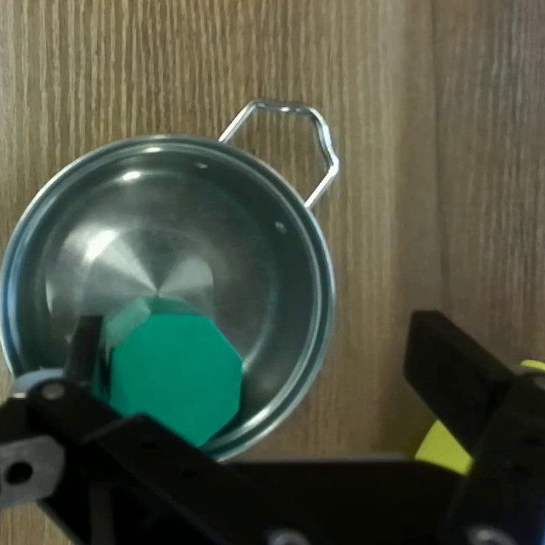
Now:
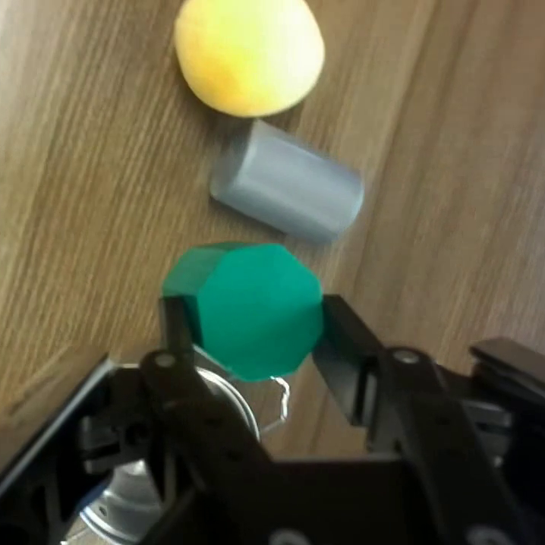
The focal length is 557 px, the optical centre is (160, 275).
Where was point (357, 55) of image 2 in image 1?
out of view
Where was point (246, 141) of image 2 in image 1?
out of view
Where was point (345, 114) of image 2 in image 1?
out of view
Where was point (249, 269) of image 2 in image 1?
moved
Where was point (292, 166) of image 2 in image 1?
out of view
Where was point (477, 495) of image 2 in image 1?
on the gripper
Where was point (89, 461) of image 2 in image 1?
on the gripper
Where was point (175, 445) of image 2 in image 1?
on the gripper
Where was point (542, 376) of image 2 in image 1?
on the gripper
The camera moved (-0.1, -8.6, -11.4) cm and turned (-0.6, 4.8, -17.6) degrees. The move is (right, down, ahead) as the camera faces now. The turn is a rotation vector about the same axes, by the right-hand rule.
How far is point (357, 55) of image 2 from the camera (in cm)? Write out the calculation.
Match in image 1: out of view, so can't triangulate
Depth ≈ 29.7 cm
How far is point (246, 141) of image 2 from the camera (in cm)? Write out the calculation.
Match in image 1: out of view, so can't triangulate
Depth ≈ 25.5 cm
